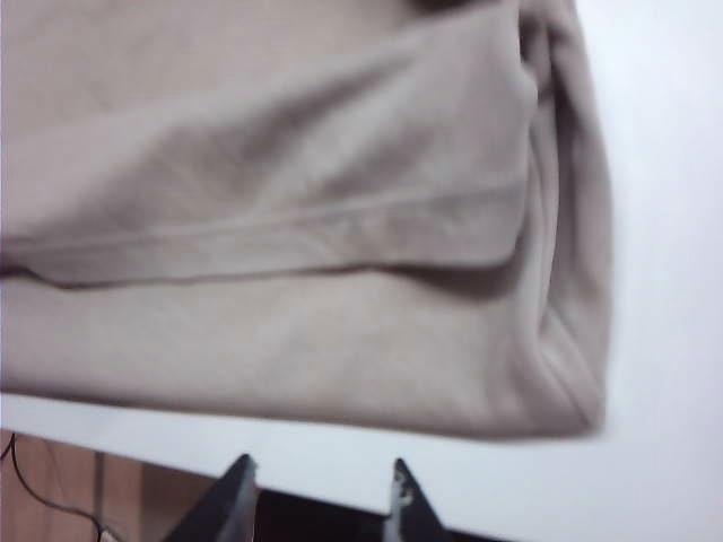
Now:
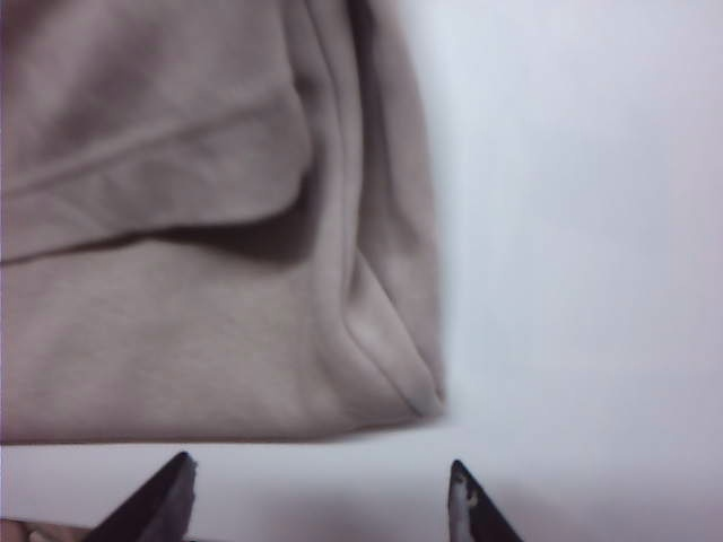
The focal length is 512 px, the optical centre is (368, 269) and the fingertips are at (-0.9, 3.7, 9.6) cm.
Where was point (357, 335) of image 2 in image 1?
[546, 358]
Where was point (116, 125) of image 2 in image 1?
[376, 189]
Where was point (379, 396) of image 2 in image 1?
[560, 407]
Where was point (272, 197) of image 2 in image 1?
[495, 248]
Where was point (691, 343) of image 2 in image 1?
out of view
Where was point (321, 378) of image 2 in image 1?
[512, 388]
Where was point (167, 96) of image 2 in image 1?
[427, 175]
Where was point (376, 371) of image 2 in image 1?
[560, 388]
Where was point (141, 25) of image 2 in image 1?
[417, 125]
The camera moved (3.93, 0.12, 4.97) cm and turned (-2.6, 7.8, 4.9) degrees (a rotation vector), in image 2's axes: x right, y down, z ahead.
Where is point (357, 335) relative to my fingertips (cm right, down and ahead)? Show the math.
In image 1: (546, 358)
Lens distortion: small
Corrected for the turn = (546, 358) rotated by (2.6, -7.8, -4.9) degrees = (476, 319)
Disparity in x = 476 - 357 = 119 px
Pixels from centre = 476 - 368 = 108 px
Depth = (focal length * move right - pixels from centre * move ahead) / disparity = (512 * 3.93 - 108 * 4.97) / 119 = (2012.16 - 536.76) / 119 = 1475.4 / 119 = 12.4 cm
Right of the camera = (x - centre x) * depth / focal length = (357 - 368) * 12.4 / 512 = -0.3 cm
Down from the camera = (y - centre y) * depth / focal length = (335 - 269) * 12.4 / 512 = 1.6 cm
Offset = (right, down, depth) - fingertips = (-0.3, 1.6, 12.4) - (-0.9, 3.7, 9.6) = (0.6, -2.1, 2.8) cm
Between the fingers? no
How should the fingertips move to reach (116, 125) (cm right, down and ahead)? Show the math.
In image 1: (376, 189)
Lens distortion: small
Corrected for the turn = (376, 189) rotated by (2.6, -7.8, -4.9) degrees = (298, 167)
Disparity in x = 298 - 116 = 182 px
Pixels from centre = 298 - 368 = -70 px
Depth = (focal length * move right - pixels from centre * move ahead) / disparity = (512 * 3.93 - (-70) * 4.97) / 182 = (2012.16 - (-347.9)) / 182 = 2360.06 / 182 = 13.0 cm
Right of the camera = (x - centre x) * depth / focal length = (116 - 368) * 13.0 / 512 = -6.4 cm
Down from the camera = (y - centre y) * depth / focal length = (125 - 269) * 13.0 / 512 = -3.7 cm
Offset = (right, down, depth) - fingertips = (-6.4, -3.7, 13.0) - (-0.9, 3.7, 9.6) = (-5.5, -7.4, 3.4) cm
Between the fingers? no
